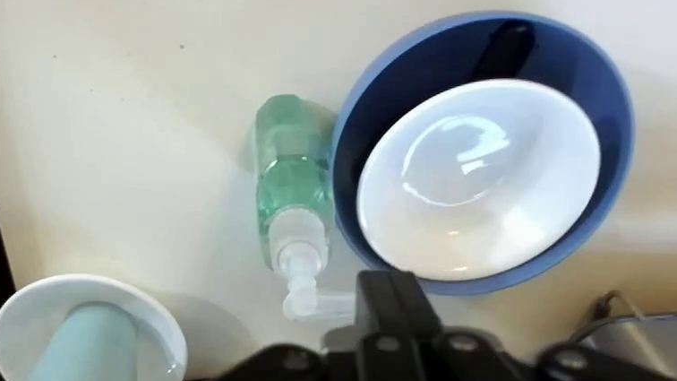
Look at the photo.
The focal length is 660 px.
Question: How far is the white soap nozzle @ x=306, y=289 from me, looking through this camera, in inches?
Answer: The camera is 11.7 in from the white soap nozzle @ x=306, y=289.

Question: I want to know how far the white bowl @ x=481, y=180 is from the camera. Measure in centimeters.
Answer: Somewhere near 42.3 cm.

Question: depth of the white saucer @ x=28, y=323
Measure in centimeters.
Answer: 44.4 cm, roughly.

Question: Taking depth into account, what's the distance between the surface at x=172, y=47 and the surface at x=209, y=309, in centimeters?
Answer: Just about 20.1 cm.

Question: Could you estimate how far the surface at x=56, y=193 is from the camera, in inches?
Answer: It's about 16.9 in away.

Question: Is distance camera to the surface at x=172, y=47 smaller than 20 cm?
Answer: nope

